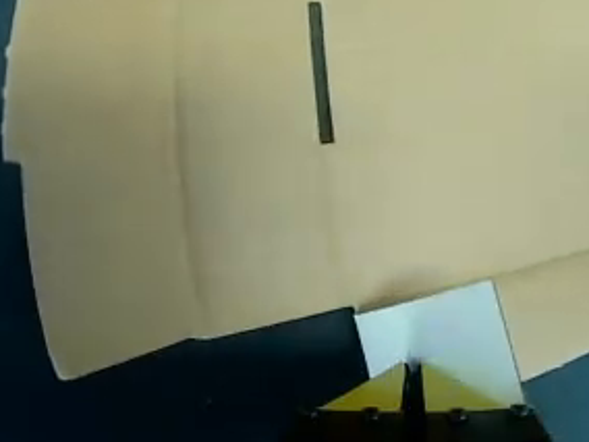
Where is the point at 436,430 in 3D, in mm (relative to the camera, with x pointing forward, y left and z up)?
(72, -24, -40)

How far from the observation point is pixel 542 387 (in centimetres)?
13.7

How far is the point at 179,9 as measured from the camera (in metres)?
0.112

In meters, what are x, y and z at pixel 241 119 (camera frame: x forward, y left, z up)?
(0.116, 0.015, 0.027)

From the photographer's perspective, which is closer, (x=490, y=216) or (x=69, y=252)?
(x=69, y=252)

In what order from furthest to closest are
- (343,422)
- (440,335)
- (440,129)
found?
(440,129) > (440,335) > (343,422)

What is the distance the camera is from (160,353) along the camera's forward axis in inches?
4.47

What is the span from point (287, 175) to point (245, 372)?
5.6 centimetres

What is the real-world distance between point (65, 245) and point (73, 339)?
0.075 ft

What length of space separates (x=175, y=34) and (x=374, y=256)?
8.6 centimetres

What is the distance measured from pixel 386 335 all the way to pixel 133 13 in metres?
0.116

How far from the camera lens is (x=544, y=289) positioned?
13.5 centimetres

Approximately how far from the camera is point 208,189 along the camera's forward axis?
0.377 ft

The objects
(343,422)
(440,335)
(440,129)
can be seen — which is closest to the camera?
(343,422)

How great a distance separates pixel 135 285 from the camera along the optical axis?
108 mm

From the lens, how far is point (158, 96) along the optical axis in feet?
0.364

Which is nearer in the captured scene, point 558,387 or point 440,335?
point 440,335

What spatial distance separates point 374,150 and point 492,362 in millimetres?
68

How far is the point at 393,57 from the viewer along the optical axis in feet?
0.408

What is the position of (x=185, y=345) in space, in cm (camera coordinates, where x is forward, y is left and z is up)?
(11.5, 3.1, -3.3)

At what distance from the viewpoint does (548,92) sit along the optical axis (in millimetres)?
136

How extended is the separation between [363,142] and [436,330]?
57 mm

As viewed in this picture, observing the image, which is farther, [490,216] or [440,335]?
[490,216]
